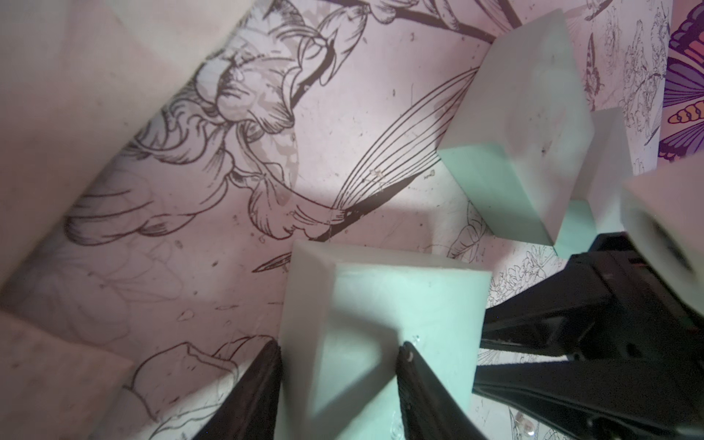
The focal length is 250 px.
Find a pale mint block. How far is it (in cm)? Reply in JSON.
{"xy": [514, 153], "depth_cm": 12.2}
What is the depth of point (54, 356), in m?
0.067
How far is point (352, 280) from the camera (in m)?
0.080
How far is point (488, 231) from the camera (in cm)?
18.1
